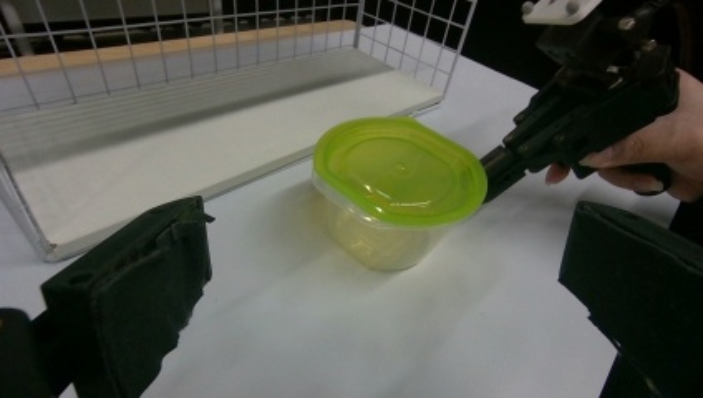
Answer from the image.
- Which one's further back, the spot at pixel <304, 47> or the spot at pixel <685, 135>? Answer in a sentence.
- The spot at pixel <304, 47>, it's more distant.
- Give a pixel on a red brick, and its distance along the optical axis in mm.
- I can't spot any red brick.
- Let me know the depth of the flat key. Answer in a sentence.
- I can't find the flat key in this picture.
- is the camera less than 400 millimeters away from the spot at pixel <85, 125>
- Yes
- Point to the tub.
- <398, 178>
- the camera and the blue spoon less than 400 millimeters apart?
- This photo doesn't show any blue spoon.
